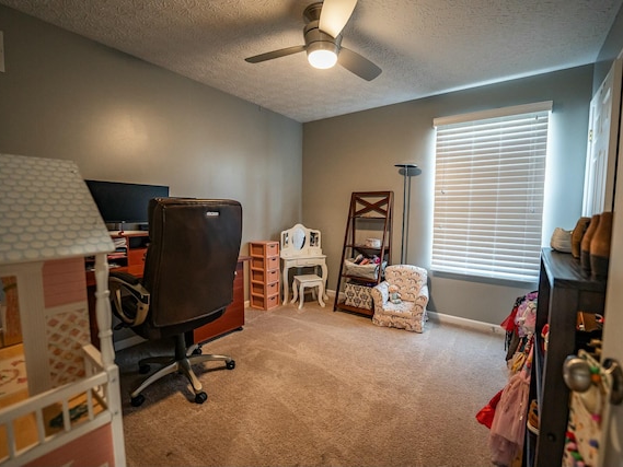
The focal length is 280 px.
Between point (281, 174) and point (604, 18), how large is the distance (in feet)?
10.3

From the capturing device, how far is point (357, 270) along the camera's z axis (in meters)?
3.26

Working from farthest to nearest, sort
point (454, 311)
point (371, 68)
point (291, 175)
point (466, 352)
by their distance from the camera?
point (291, 175), point (454, 311), point (466, 352), point (371, 68)

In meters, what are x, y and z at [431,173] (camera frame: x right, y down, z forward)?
(1.34, -0.66, 3.08)

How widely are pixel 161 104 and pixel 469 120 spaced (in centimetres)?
293

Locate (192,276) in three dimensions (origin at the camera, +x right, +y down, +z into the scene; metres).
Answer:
(-0.69, 0.25, 1.71)

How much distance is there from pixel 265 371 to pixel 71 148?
7.09ft

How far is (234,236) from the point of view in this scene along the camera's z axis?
188 cm

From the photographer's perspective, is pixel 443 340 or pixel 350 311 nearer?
pixel 443 340

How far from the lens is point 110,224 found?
7.61ft

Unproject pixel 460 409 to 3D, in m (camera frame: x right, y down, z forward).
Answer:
(0.91, 1.08, 1.70)

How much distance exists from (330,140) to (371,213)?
3.84 ft

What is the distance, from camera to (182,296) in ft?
5.57

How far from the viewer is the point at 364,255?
3527mm

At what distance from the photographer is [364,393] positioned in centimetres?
186

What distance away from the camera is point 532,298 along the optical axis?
1.85 m

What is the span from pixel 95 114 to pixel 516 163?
3589 millimetres

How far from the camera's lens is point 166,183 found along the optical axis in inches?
108

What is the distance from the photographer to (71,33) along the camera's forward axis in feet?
6.98

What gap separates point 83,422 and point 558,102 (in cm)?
365

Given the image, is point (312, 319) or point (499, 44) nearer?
point (499, 44)

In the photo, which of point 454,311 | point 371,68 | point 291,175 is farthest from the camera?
point 291,175

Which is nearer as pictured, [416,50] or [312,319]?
[416,50]
